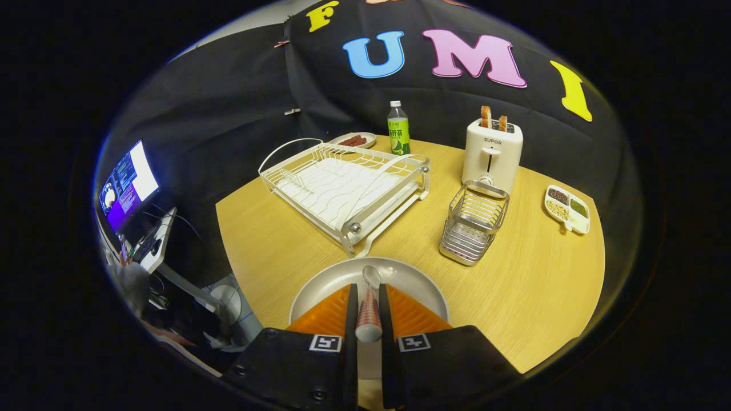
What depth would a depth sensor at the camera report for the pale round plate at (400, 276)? That's 23.4 cm.
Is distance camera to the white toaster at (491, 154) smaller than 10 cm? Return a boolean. False
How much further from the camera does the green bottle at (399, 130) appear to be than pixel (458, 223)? 23.6 cm.
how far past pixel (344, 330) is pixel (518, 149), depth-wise The gap is 17.5 cm.
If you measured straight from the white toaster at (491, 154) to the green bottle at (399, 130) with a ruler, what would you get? Approximately 27.2 cm.
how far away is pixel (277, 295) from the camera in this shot It's 24.5 cm away.
